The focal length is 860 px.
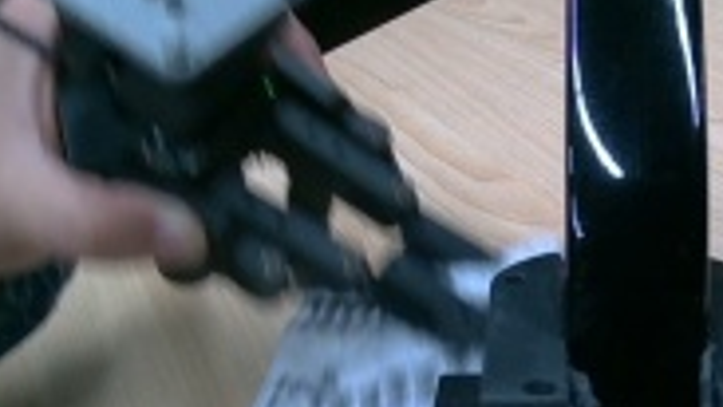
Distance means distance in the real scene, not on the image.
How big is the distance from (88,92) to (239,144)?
41 mm

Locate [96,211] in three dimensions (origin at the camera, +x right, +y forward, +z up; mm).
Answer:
(-67, 247, -3)

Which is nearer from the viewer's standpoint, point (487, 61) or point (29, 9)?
point (29, 9)

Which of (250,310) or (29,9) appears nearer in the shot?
(29,9)

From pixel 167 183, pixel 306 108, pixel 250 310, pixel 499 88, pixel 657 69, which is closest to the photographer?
pixel 657 69

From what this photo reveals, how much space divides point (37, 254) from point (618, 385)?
8.59 inches

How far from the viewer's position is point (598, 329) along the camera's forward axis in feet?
0.27

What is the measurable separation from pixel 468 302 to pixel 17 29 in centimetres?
14.5

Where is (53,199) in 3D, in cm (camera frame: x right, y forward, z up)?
(-7.9, 25.1, 0.0)

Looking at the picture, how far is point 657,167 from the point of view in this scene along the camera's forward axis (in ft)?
0.26

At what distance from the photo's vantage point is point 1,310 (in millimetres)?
342

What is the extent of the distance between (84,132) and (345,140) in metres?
0.07

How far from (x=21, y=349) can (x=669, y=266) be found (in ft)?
1.38

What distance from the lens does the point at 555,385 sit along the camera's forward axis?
7.5cm

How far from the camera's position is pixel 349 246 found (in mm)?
256

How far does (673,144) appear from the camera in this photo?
0.258 feet

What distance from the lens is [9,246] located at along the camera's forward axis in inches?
10.71

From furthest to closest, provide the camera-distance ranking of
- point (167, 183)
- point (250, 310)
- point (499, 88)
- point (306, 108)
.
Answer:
1. point (499, 88)
2. point (250, 310)
3. point (306, 108)
4. point (167, 183)

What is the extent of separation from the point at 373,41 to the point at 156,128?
1.168 feet

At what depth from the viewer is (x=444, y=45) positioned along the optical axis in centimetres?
55.0

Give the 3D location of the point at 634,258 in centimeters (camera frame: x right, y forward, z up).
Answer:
(2.7, 8.1, -0.5)

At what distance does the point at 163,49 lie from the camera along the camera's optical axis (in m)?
0.21

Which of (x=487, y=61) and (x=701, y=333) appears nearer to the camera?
(x=701, y=333)
